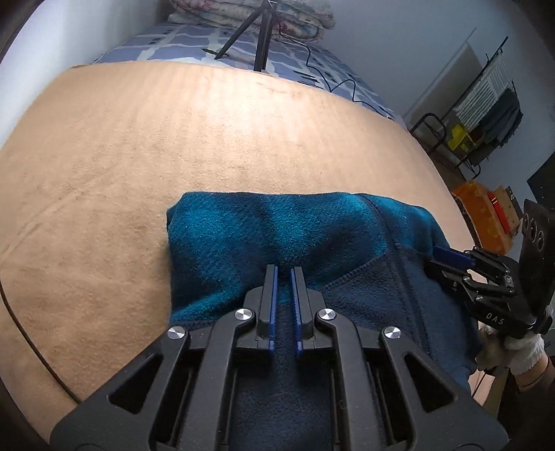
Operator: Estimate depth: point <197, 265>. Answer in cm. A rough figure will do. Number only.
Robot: 12
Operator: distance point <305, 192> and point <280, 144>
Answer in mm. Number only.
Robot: 73
